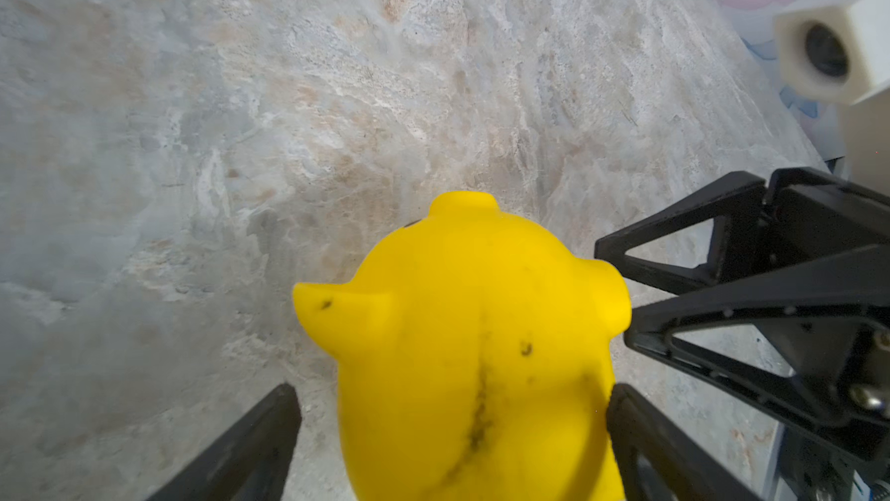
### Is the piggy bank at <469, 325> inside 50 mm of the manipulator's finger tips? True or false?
True.

